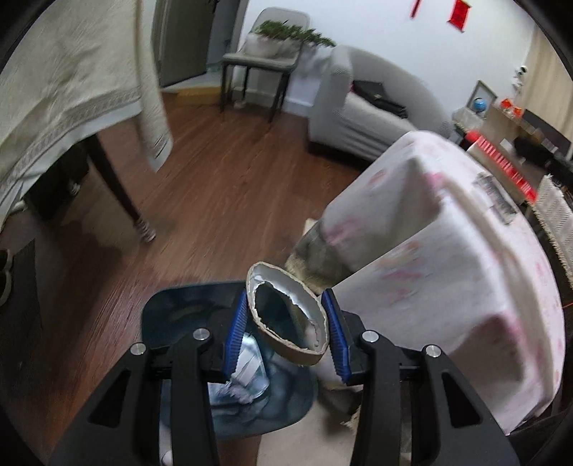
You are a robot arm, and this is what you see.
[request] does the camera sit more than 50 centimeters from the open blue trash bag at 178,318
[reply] No
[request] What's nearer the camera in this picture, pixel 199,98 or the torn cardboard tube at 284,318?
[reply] torn cardboard tube at 284,318
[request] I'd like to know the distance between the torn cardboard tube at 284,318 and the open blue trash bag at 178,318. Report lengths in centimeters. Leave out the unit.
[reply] 19.4
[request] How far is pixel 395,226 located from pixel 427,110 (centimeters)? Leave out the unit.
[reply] 115.1
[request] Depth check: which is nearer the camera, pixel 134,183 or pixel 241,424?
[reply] pixel 241,424
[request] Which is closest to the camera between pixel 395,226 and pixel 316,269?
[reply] pixel 395,226
